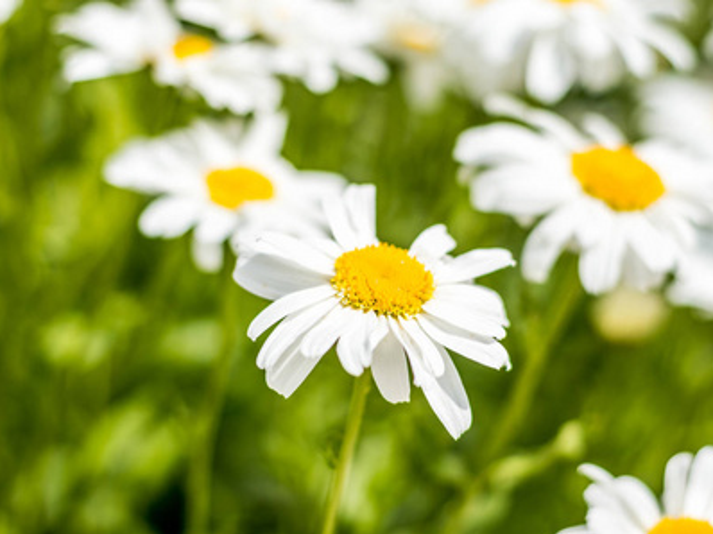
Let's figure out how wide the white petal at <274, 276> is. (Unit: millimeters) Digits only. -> 9
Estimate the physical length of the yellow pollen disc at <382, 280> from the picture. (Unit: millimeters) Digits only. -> 21
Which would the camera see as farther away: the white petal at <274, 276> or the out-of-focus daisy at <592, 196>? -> out-of-focus daisy
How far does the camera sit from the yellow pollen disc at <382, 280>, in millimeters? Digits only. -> 301
